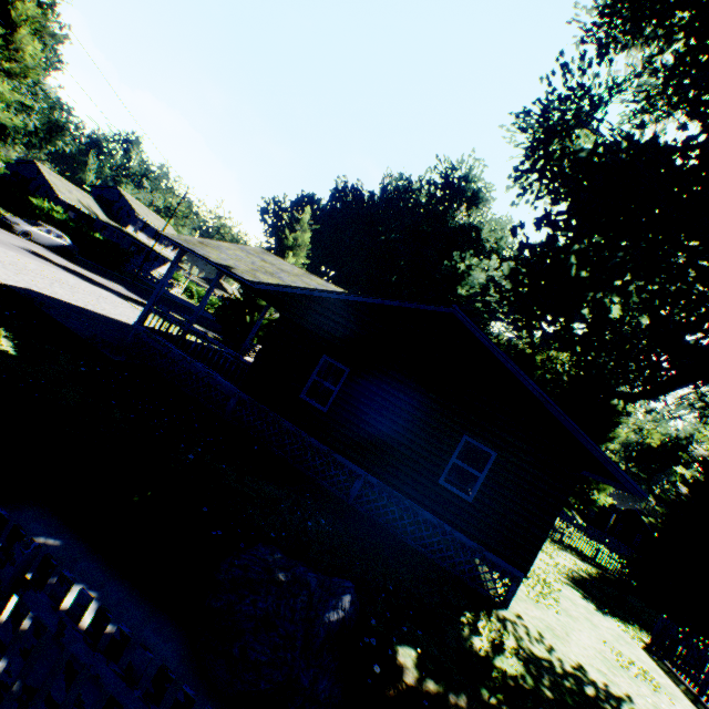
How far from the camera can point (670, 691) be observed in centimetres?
1043

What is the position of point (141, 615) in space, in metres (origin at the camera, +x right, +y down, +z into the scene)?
(-3.06, 3.75, 5.09)

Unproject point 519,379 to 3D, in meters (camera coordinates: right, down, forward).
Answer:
(4.59, 0.70, 9.90)

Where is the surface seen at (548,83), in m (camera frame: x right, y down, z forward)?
(8.75, -12.19, 15.95)

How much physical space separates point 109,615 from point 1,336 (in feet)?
31.9

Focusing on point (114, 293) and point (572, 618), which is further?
point (114, 293)

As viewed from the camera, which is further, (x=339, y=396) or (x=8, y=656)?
(x=339, y=396)

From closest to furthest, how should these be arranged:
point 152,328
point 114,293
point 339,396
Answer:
point 339,396, point 152,328, point 114,293

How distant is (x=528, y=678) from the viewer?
7027 mm

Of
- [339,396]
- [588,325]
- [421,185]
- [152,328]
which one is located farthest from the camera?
[421,185]

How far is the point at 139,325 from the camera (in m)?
13.3

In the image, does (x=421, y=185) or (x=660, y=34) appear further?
(x=421, y=185)

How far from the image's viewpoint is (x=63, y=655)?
4137 millimetres

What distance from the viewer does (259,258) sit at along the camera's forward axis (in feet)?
52.7

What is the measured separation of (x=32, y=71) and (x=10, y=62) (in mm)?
1951

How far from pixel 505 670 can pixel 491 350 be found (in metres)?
7.10

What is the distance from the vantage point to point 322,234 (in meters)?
51.8

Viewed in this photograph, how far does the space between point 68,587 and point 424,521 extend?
944 cm

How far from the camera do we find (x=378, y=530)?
396 inches

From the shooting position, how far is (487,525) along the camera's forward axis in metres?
9.93

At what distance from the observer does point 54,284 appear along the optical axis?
17.5 m

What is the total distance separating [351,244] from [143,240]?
32.6 metres

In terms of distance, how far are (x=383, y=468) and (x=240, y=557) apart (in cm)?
577
